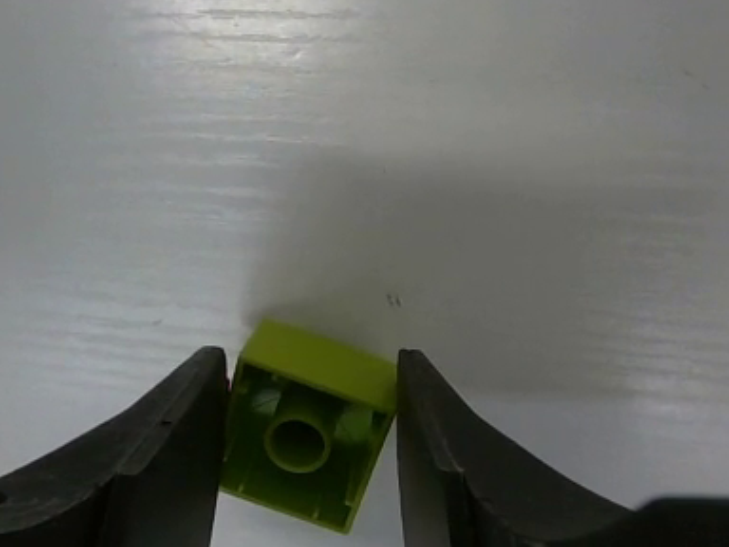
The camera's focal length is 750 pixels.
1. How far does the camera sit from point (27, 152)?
Somewhere near 15.4 centimeters.
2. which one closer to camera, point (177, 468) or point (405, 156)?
Point (177, 468) is the nearer one.
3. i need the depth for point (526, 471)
8.7 centimeters or so.
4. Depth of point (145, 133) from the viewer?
Roughly 15.1 centimeters from the viewpoint.
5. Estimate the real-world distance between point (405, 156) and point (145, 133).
I'd say 5.3 centimeters.
